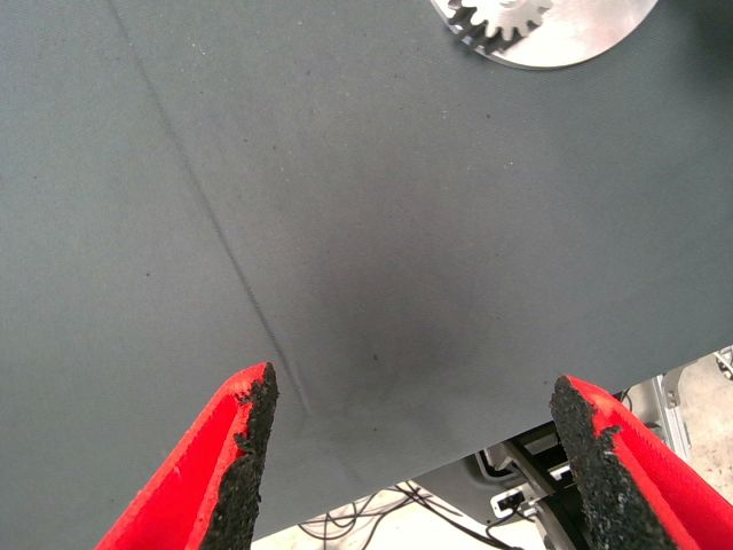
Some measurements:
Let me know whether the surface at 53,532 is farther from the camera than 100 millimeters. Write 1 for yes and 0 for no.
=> 1
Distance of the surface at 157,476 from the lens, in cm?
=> 6.7 centimeters
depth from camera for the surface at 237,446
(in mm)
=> 74 millimeters
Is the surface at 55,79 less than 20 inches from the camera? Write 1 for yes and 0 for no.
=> 1
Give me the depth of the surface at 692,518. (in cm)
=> 6.6 centimeters
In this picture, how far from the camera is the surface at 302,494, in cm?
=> 27.5 centimeters
